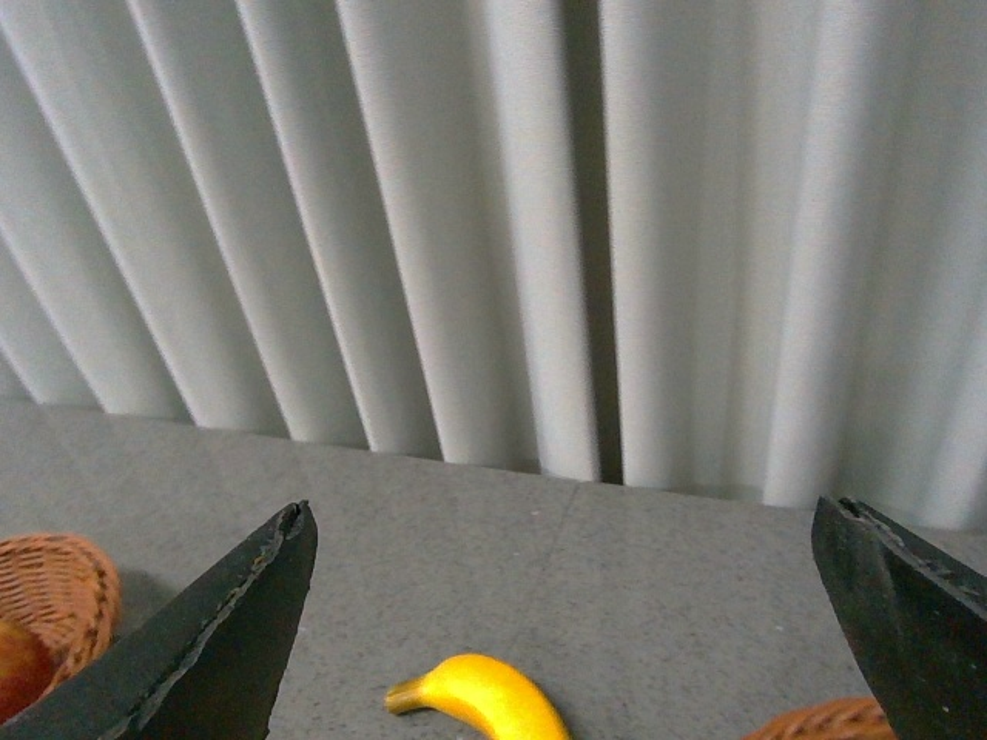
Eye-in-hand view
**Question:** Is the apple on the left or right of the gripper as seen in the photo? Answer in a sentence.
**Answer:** Pretty sure it's left.

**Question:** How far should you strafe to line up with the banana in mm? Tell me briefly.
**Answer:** 17 mm to the left, roughly.

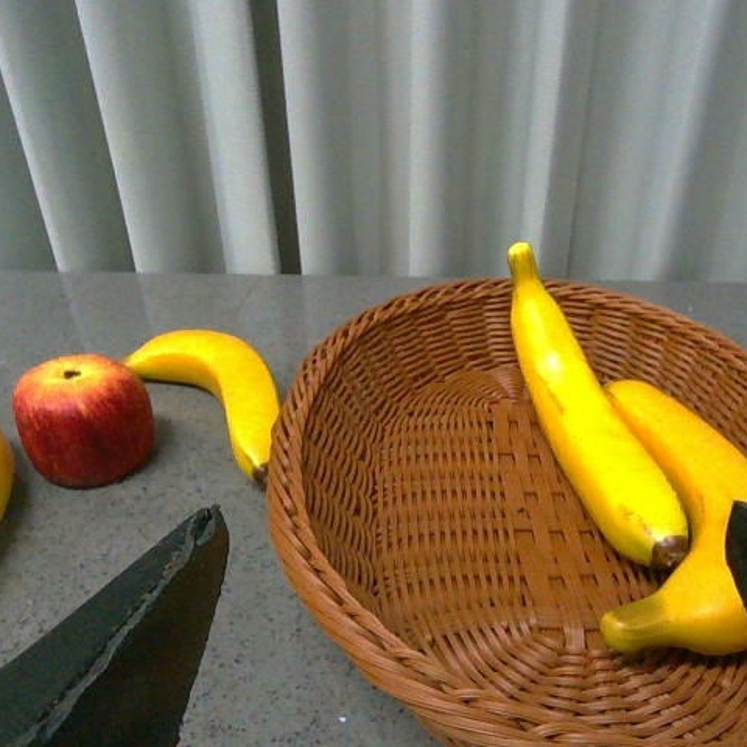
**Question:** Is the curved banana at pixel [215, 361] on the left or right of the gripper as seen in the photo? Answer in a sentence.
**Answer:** Pretty sure it's left.

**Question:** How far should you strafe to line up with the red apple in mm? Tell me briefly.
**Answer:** 179 mm to the left, roughly.

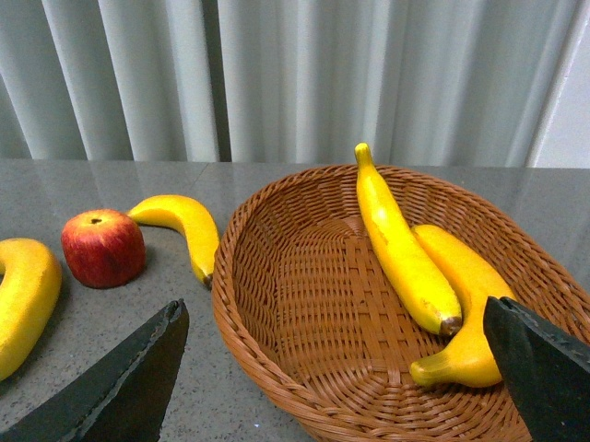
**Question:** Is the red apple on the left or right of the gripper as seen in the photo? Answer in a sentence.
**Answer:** Pretty sure it's left.

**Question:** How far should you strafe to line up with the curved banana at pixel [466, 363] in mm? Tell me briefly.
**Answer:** 97 mm to the right, roughly.

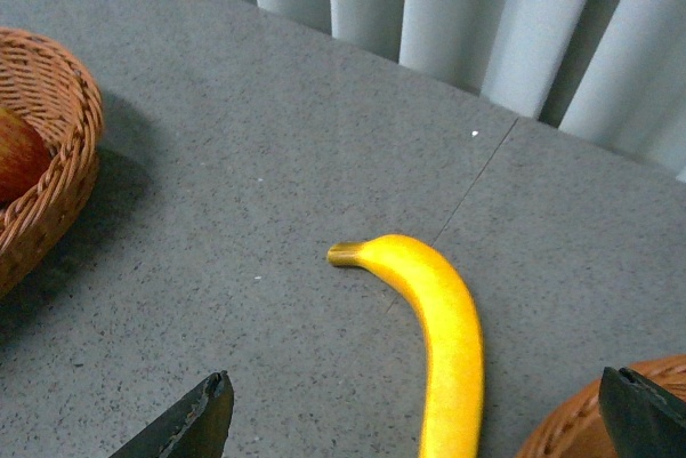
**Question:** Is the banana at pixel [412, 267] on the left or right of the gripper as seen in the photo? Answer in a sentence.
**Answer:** Pretty sure it's right.

